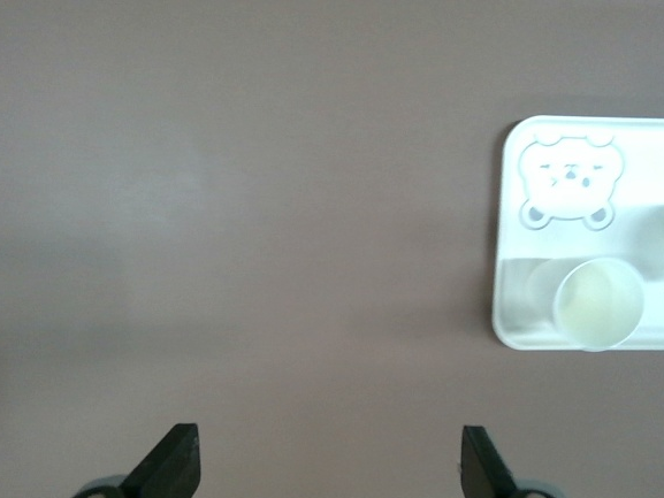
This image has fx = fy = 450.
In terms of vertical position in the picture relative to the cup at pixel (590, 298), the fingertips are further down.
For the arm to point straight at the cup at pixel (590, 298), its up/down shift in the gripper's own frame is 22 mm up.
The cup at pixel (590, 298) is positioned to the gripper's right.
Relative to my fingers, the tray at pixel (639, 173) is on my right.
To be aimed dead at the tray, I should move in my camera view up.
